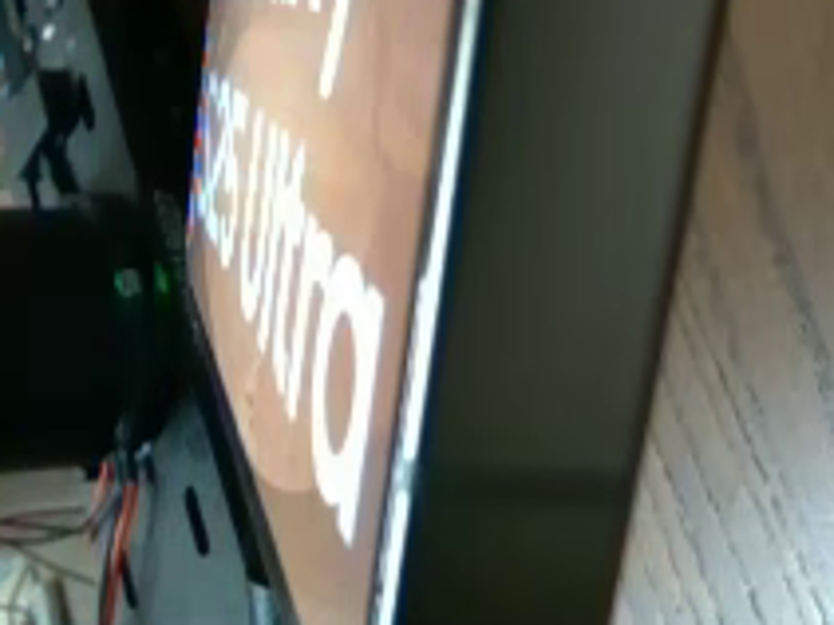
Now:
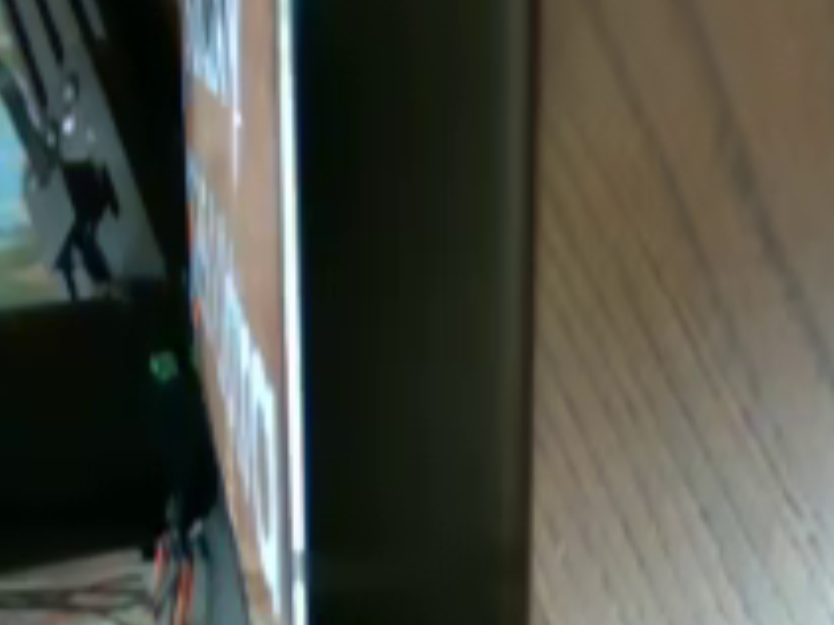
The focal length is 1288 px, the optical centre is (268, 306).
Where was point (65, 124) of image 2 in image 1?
[44, 31]
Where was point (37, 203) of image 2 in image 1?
[6, 110]
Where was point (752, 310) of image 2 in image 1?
[741, 271]
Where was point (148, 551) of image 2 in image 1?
[91, 471]
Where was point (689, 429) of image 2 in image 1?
[662, 386]
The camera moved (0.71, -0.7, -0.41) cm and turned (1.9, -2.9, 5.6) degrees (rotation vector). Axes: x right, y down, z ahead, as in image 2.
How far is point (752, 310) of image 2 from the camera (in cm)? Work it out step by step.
Match in image 1: (741, 271)
Lens distortion: small
Without the rotation = (741, 271) rotated by (-1.9, 2.9, -5.6) degrees = (812, 263)
Parallax in x = 812 − 752 = 60 px
Pixels from centre = 812 − 268 = 544 px
Depth = (focal length × move right − pixels from centre × move ahead) / parallax = (1288 × 0.71 − 544 × (-0.41)) / 60 = (914.48 − (-223.04)) / 60 = 1137.52 / 60 = 19.0 cm
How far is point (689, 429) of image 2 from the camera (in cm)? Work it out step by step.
Match in image 1: (662, 386)
Lens distortion: small
Without the rotation = (662, 386) rotated by (-1.9, 2.9, -5.6) degrees = (744, 388)
Parallax in x = 744 − 689 = 55 px
Pixels from centre = 744 − 268 = 476 px
Depth = (focal length × move right − pixels from centre × move ahead) / parallax = (1288 × 0.71 − 476 × (-0.41)) / 55 = (914.48 − (-195.16)) / 55 = 1109.64 / 55 = 20.2 cm
